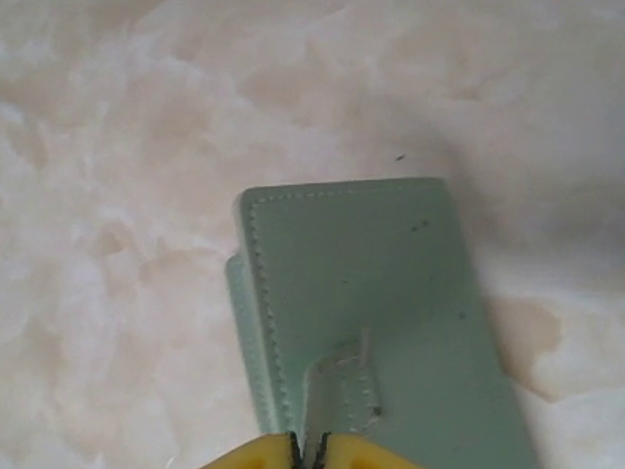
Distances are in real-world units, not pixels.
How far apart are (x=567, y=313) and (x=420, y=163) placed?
0.064m

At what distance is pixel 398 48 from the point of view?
209 mm

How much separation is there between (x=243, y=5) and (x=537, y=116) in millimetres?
115

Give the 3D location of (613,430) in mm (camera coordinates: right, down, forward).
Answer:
(85, 55, 174)

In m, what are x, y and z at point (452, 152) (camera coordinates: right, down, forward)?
(0.045, -0.026, 0.199)

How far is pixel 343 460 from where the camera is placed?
82 mm

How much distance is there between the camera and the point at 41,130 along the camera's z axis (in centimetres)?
26.5

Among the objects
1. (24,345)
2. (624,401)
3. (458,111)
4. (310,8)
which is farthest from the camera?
(24,345)

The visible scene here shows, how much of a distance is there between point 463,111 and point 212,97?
0.094 meters

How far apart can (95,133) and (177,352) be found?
0.319 feet

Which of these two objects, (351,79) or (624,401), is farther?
(351,79)

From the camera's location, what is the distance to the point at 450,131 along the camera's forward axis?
0.199 metres

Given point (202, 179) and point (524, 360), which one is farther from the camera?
point (202, 179)

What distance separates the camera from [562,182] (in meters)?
0.186

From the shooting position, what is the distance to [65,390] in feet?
0.809

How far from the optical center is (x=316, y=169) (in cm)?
21.6

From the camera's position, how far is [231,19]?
0.235 meters

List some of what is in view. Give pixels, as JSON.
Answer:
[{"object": "card holder", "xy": [385, 326]}]
